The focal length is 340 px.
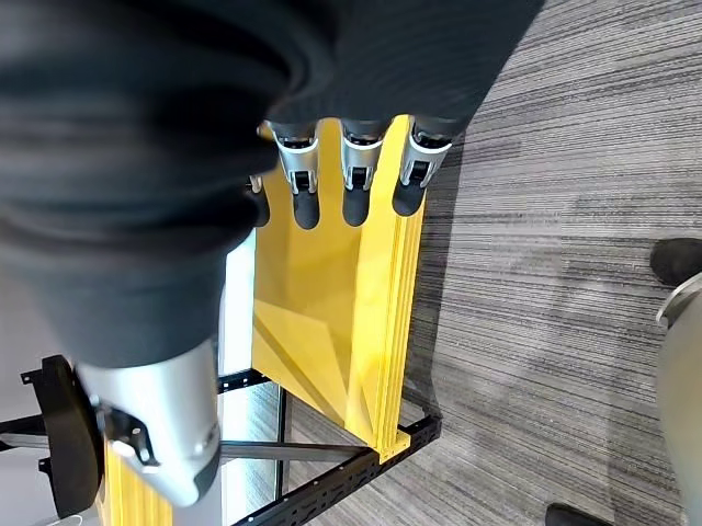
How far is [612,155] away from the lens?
0.468m

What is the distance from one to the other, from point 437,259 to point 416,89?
61.9cm

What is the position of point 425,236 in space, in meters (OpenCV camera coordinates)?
(0.178, -0.086, 0.680)

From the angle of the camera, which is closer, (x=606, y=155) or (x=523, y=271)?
(x=606, y=155)

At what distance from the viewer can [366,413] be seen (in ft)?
1.793

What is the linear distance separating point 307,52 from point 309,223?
134mm

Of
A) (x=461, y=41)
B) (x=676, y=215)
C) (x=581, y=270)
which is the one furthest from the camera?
(x=581, y=270)

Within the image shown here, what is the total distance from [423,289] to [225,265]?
65.2 centimetres

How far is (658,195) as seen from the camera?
1.436 ft

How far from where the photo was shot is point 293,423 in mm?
1073

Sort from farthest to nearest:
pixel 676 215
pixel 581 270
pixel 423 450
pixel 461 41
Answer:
pixel 423 450
pixel 581 270
pixel 676 215
pixel 461 41

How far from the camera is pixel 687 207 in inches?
16.49

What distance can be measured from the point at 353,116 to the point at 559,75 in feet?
1.951

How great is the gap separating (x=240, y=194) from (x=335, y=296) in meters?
0.526

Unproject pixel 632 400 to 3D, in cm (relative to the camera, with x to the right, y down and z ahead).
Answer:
(40.0, 16.3, 46.4)

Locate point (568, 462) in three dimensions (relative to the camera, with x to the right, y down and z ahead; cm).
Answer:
(35.2, 27.6, 52.0)

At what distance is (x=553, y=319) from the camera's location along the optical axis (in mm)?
529

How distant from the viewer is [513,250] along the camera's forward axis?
56.4 centimetres

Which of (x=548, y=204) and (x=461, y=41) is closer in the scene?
(x=461, y=41)

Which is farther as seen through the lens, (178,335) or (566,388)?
(566,388)

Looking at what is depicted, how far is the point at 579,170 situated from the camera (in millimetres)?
495

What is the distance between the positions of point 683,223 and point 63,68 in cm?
60.1

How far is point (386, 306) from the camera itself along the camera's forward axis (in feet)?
1.623
